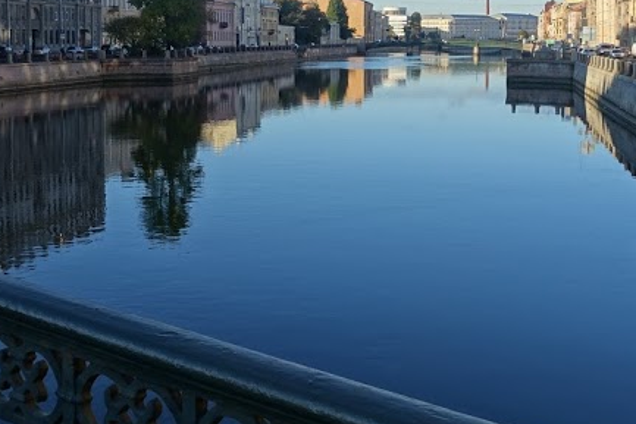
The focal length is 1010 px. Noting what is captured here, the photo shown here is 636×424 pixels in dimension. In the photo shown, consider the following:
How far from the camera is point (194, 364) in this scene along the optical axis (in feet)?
7.62

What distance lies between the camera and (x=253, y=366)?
2256mm

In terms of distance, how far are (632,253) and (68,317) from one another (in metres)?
21.1

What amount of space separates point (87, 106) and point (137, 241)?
139ft

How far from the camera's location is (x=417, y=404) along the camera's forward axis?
202 cm

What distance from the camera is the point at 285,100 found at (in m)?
73.5

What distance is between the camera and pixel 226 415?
2.31 m

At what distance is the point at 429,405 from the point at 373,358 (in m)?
12.5

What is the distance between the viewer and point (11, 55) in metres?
74.4

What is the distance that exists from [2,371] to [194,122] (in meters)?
51.4

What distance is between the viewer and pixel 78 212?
86.5ft

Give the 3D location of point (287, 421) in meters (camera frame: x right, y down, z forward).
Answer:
(-0.06, 0.44, 2.19)

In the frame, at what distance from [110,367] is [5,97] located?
67.4m

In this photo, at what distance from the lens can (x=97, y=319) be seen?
2.54 metres

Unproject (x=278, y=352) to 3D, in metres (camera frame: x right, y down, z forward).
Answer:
(-0.55, 1.93, 14.24)

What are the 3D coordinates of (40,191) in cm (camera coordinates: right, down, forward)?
(-800, -63, 2934)

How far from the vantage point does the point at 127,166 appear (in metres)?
35.7

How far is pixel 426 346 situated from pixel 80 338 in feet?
41.9
